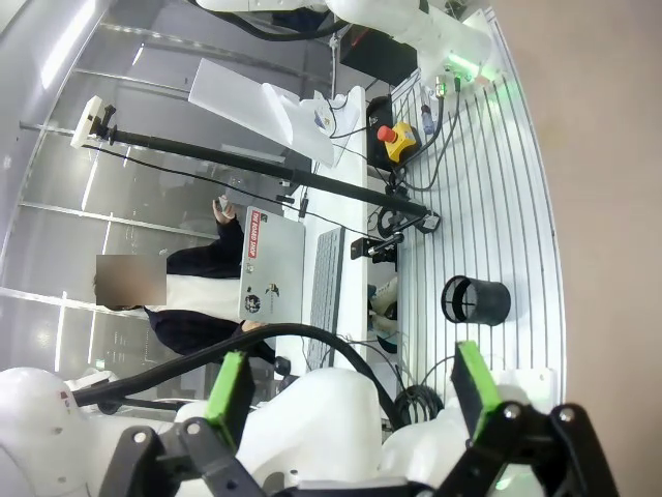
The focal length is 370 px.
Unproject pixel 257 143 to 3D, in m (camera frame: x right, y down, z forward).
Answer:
(-0.601, -0.906, 2.899)

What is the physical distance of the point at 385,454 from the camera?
0.411 meters

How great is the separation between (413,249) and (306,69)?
10.165ft

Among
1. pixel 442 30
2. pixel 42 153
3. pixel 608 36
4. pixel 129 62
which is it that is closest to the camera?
pixel 608 36

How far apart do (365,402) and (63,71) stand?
10.434ft

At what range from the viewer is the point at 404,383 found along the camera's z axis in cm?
78.0

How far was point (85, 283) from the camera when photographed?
80.35 inches

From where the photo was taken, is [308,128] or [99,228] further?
[99,228]

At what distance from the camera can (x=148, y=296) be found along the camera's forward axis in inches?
54.04

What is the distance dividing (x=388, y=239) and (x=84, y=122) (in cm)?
62.1

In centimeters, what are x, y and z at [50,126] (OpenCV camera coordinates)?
(-203.6, -92.7, 204.0)

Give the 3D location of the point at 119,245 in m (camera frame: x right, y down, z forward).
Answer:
(-1.408, -0.059, 2.206)

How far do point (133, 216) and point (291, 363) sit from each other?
1.824m

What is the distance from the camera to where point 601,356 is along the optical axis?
0.981 ft

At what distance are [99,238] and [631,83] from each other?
263.5 centimetres

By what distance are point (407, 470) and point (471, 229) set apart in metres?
0.474

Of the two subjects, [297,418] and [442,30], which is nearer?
[297,418]

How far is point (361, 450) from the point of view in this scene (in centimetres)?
34.8

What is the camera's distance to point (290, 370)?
3.554ft

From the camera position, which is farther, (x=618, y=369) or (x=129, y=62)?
(x=129, y=62)

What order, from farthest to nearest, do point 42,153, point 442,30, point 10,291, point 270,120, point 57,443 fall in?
point 42,153 → point 10,291 → point 270,120 → point 442,30 → point 57,443

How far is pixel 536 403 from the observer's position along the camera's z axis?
0.482 metres

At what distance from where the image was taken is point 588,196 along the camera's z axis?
0.347 metres
